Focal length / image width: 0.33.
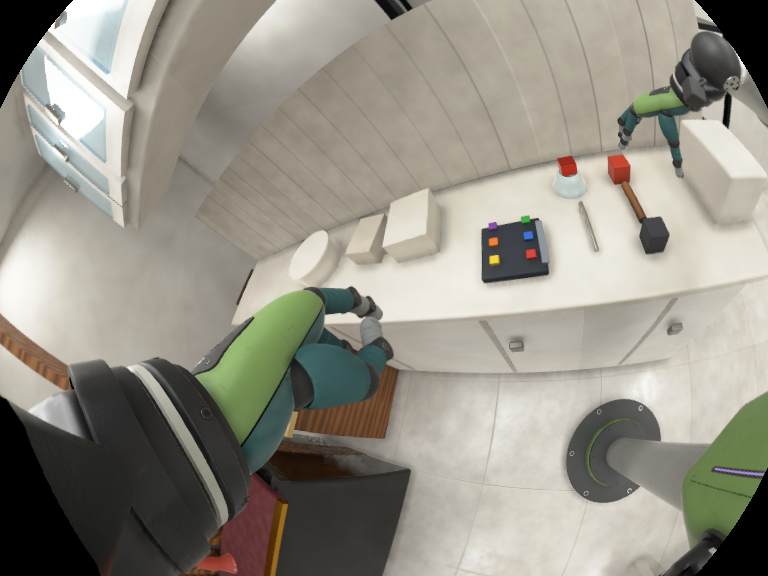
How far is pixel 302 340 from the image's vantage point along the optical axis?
0.10 metres

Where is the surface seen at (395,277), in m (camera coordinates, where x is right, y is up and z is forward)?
(0.038, 0.035, 0.854)

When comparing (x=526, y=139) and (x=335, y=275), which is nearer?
(x=526, y=139)

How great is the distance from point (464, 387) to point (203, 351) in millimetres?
2108

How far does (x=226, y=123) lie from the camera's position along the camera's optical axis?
53.90 inches

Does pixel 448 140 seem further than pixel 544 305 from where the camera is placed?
Yes

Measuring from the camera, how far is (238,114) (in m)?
1.30

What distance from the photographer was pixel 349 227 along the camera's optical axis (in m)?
1.21

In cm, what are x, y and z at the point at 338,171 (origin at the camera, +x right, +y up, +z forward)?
(-18.5, 47.3, 95.3)

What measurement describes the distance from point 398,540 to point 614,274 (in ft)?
5.84

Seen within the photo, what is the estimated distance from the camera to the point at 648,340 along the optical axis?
1.913 ft

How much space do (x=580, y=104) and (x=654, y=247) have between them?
18.35 inches

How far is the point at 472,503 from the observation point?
989 millimetres

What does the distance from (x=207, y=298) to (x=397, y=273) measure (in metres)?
1.94

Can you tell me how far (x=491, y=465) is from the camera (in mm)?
1063

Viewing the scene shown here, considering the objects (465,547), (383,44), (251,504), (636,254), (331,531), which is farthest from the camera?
(465,547)

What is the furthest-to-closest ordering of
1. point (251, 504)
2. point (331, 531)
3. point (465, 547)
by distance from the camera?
point (465, 547)
point (331, 531)
point (251, 504)

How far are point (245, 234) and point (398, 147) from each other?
121.9 cm

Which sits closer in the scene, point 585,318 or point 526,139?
point 585,318

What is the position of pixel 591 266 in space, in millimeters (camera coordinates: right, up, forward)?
(504, 52, 476)

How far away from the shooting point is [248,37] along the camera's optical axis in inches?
31.26

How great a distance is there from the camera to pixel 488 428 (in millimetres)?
1190

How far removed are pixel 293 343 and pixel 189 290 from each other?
7.727 ft
